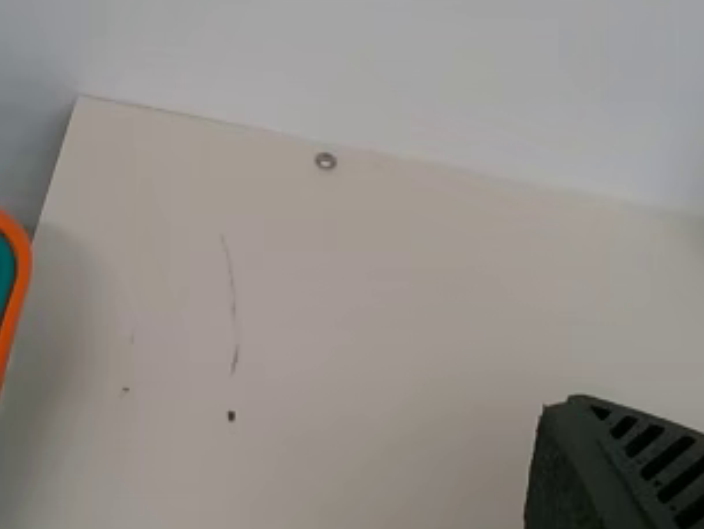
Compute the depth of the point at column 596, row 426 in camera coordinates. 4.3 inches.
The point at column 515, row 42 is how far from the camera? 22.3 inches.
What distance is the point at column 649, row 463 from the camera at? 4.0 inches.
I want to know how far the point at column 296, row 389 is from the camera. 19.5 inches.
